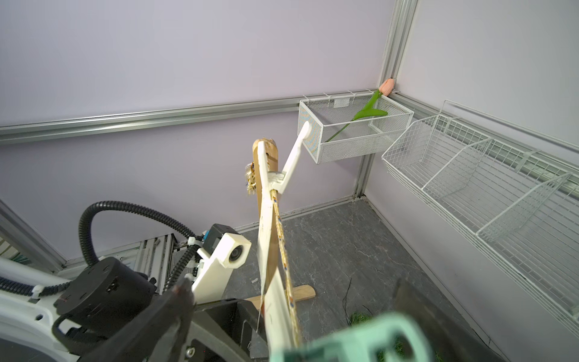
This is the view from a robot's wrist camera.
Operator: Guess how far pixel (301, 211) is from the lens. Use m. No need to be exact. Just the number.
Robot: 0.78
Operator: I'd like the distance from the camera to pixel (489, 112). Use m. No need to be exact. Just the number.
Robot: 0.41
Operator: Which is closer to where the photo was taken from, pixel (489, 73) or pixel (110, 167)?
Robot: pixel (489, 73)
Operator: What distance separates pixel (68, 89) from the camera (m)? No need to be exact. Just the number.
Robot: 0.40
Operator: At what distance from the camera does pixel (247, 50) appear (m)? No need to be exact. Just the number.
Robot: 0.47
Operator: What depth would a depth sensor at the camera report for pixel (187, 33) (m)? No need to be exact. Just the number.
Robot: 0.42
